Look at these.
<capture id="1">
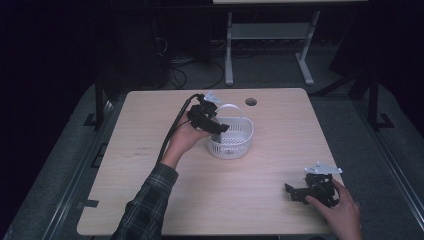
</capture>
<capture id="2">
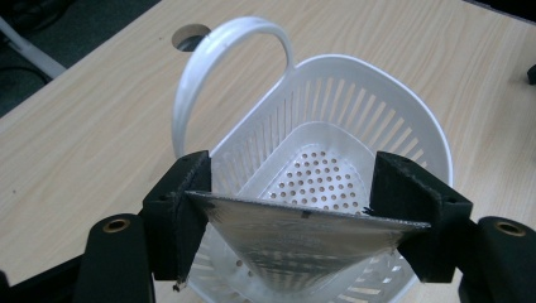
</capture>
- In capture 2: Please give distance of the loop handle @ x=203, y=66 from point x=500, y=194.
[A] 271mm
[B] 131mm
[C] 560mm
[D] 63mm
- A
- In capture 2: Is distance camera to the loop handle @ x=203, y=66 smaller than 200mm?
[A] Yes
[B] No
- A
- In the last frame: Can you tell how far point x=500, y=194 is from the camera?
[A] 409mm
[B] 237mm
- B
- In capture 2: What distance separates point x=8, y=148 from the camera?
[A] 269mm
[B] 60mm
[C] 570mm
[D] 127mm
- A
